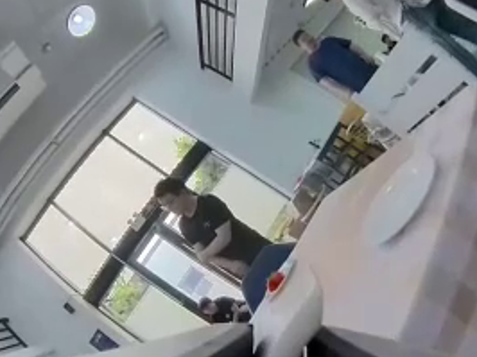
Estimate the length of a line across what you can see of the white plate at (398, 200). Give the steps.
Real span: about 13.9 cm
Edge pixels: (367, 240), (432, 158)
Span in the image = sqrt((432 - 367)^2 + (240 - 158)^2) = 105 px
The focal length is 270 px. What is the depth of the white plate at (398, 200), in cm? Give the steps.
Distance from the camera = focal length * real span / span in the image = 270 * 13.9 / 105 = 35.7 cm
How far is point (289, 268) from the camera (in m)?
0.741
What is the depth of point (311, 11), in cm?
442.1
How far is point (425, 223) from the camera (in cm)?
26.5
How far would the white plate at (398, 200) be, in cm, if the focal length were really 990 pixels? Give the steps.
Distance from the camera = focal length * real span / span in the image = 990 * 13.9 / 105 = 131.1 cm
